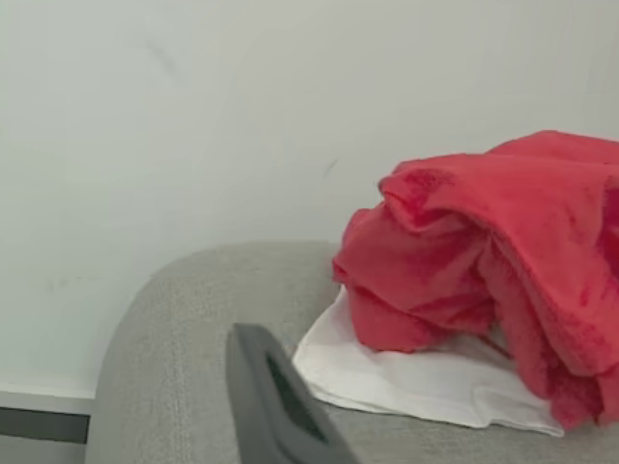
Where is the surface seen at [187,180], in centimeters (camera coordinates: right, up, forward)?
(-10.9, 4.8, 62.7)

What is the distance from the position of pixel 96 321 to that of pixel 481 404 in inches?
17.17

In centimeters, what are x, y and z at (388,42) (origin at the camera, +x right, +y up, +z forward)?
(5.7, 15.2, 61.3)

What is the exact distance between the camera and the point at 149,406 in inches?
14.39

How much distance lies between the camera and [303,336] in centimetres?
39.1

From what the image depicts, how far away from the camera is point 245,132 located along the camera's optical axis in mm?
620

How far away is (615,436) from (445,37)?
14.64 inches

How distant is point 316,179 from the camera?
65.4 centimetres

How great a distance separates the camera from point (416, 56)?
0.62m

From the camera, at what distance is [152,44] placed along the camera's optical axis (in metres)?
0.57

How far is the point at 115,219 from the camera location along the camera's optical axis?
0.63m

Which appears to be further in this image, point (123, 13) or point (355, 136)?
point (355, 136)

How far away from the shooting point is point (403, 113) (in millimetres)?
643

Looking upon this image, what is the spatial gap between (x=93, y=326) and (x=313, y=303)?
33.5cm

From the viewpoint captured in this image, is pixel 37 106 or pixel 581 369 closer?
pixel 581 369

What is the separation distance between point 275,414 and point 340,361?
26.6 centimetres

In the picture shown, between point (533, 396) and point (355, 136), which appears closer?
point (533, 396)

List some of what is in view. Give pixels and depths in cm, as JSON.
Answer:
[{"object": "red clothing", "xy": [551, 279], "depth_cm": 30.2}]
